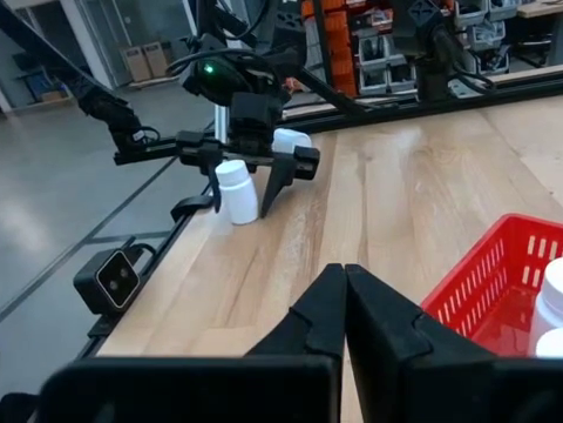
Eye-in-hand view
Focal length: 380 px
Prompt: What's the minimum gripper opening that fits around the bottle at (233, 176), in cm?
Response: 3.8 cm

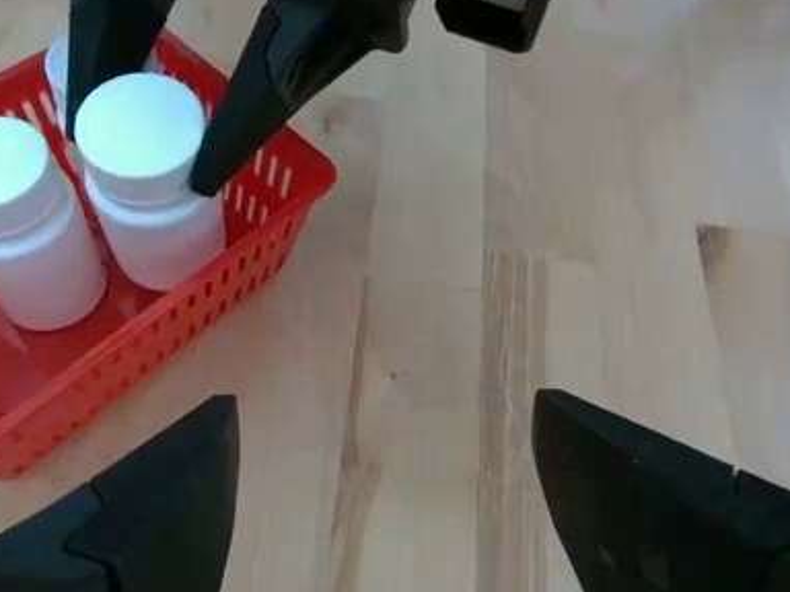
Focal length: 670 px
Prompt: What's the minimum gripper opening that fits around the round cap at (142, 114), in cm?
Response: 3.4 cm

